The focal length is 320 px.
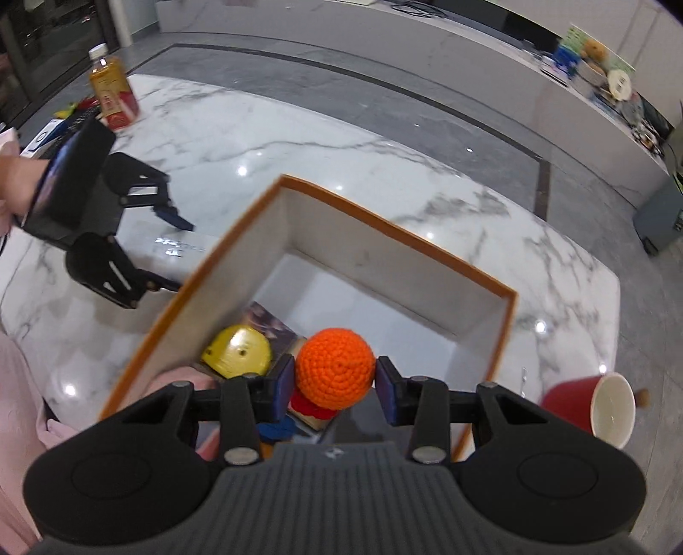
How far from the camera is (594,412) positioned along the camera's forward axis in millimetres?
201

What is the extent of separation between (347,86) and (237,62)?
628mm

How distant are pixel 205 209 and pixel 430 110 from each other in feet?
3.769

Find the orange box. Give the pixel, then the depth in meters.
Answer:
(504, 308), 0.224 meters

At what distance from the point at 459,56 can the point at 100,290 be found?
1.533m

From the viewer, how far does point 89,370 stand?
27.2cm

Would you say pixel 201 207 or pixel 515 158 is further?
pixel 515 158

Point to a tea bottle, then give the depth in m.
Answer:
(112,92), 0.376 m

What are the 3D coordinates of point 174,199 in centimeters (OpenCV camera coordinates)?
(-21.6, -11.5, 37.5)

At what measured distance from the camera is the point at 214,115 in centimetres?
45.7

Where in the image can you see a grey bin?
(662, 214)

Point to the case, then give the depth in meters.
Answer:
(179, 248), 0.310 meters

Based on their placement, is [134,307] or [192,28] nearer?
[134,307]

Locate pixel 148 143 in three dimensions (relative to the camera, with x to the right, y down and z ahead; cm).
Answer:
(-31.5, -23.9, 42.7)

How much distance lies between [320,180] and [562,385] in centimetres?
38.2

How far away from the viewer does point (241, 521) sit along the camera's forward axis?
37 mm

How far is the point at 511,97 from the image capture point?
1102mm

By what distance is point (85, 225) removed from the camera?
0.207 metres

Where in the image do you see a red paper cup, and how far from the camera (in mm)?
(598, 410), 202 mm

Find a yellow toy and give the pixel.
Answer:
[239,357]

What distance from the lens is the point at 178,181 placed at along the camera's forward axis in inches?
15.33

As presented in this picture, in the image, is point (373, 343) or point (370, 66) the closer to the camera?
point (373, 343)

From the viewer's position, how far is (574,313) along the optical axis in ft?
1.112
